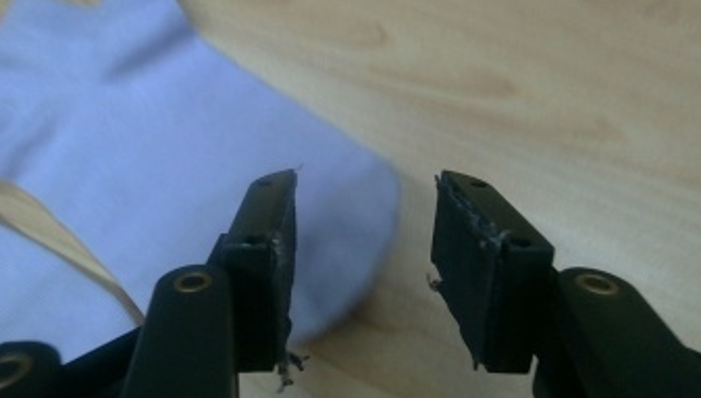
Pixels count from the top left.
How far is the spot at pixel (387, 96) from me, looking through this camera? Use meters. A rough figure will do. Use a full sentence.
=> Looking through the camera, the spot at pixel (387, 96) is about 0.16 meters away.
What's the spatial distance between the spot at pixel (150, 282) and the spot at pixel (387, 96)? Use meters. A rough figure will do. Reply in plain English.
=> Straight-line distance, the spot at pixel (150, 282) to the spot at pixel (387, 96): 0.10 meters.
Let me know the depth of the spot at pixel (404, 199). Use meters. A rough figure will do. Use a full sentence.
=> The photo places the spot at pixel (404, 199) at a depth of 0.15 meters.
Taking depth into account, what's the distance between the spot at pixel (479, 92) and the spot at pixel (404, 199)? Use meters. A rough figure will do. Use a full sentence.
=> Measured point to point, the spot at pixel (479, 92) and the spot at pixel (404, 199) are 0.05 meters apart.
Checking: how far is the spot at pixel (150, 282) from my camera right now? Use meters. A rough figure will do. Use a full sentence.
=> From the viewpoint of this photo, the spot at pixel (150, 282) is 0.14 meters away.
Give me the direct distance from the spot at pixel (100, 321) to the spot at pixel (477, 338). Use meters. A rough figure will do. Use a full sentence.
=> Going straight from the spot at pixel (100, 321) to the spot at pixel (477, 338) covers 0.12 meters.
